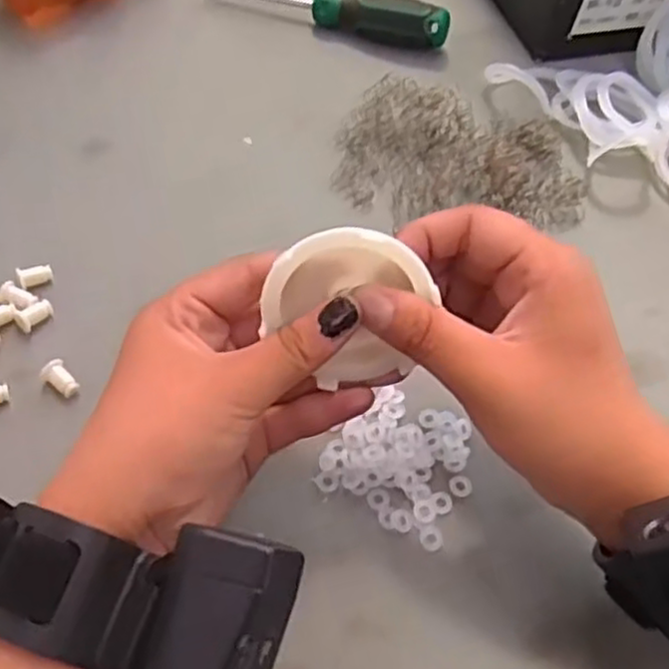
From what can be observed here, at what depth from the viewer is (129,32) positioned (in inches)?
18.78

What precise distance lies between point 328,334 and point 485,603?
125 millimetres

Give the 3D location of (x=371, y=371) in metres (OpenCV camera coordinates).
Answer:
(0.013, 0.013, 0.273)

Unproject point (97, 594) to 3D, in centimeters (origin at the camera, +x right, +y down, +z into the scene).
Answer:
(-6.8, 7.5, 21.4)

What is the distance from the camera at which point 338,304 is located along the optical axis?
0.834 ft

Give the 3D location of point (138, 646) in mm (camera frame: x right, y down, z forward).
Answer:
(-55, 88, 210)

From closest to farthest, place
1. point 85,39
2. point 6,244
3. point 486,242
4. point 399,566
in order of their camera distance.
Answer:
point 486,242 → point 399,566 → point 6,244 → point 85,39

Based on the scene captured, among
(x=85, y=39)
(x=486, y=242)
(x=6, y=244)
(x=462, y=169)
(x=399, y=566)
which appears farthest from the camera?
(x=85, y=39)

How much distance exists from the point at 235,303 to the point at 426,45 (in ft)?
0.971

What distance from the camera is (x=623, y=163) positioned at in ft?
1.470

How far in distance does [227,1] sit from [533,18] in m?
0.199

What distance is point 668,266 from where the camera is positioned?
0.403m

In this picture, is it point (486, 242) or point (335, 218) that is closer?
point (486, 242)

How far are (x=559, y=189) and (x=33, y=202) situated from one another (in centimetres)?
28.0

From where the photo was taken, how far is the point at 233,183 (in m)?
0.411

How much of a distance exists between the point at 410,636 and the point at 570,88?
1.081ft

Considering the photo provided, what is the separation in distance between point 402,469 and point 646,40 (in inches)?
13.30

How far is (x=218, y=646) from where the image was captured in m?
0.202

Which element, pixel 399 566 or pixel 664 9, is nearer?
pixel 399 566

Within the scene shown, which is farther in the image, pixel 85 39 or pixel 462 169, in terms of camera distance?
pixel 85 39

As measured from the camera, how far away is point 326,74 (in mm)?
460

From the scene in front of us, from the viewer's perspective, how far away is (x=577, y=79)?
1.500ft

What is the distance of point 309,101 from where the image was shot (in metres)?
0.445
